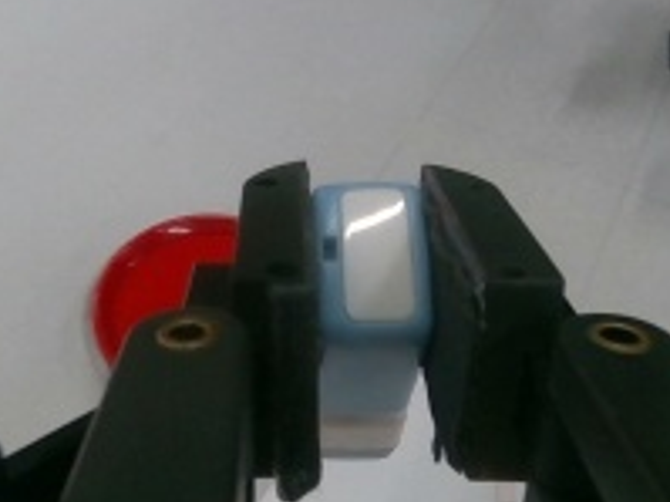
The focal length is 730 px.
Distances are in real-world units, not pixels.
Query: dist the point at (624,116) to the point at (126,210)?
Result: 229 mm
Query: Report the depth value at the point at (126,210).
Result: 279 mm
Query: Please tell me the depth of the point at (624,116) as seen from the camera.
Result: 345 mm
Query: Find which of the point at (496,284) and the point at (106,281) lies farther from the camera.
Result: the point at (106,281)
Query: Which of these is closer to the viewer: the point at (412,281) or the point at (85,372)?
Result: the point at (412,281)
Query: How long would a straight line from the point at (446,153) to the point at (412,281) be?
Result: 222 mm
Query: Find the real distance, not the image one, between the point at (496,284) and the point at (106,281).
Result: 178 mm
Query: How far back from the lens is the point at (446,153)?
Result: 318 mm
